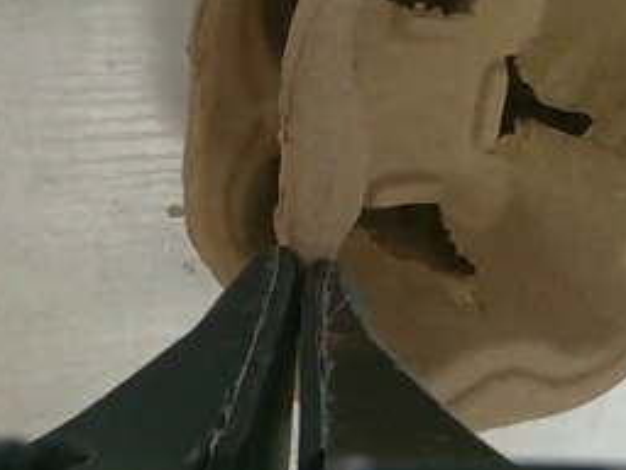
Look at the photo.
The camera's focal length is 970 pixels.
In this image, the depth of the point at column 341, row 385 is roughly 3.7 in.
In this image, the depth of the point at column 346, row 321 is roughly 4.5 in.
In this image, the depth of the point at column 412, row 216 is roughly 8.5 in.
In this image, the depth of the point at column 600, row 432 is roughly 12.8 in.
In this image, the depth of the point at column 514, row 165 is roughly 8.2 in.
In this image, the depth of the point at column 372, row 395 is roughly 3.6 in.
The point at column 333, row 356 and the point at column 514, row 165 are 4.7 in apart.
